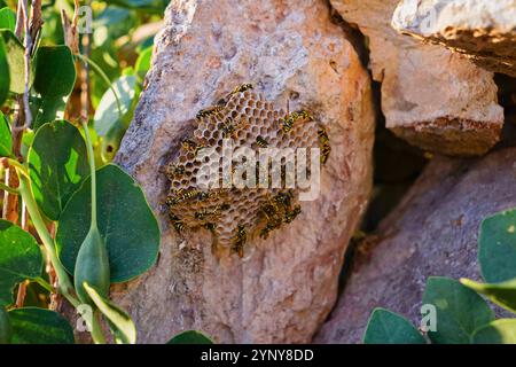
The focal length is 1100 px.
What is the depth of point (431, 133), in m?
0.585
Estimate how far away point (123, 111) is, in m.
0.585
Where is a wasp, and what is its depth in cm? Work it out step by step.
Location: (323, 145)
Edge pixels: (321, 126), (325, 163)
Size in the image = √((325 - 321)² + (163 - 126)²) = 37 px
True size ≈ 1.9 cm
Distance = focal length · true size / size in the image = 1100 · 1.9 / 37 = 56.5 cm
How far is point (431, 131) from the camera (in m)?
0.581
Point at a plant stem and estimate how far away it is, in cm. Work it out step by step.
Location: (47, 240)
Edge pixels: (17, 170), (75, 306)
Size in the image = √((75 - 17)² + (306 - 170)²) = 148 px
True size ≈ 6.7 cm
Distance = focal length · true size / size in the image = 1100 · 6.7 / 148 = 49.8 cm
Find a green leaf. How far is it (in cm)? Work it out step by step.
Location: (112, 225)
Edge pixels: (83, 185), (146, 270)
Size in the image = √((146 - 83)² + (270 - 185)²) = 106 px
True size ≈ 4.8 cm
Distance = focal length · true size / size in the image = 1100 · 4.8 / 106 = 49.8 cm
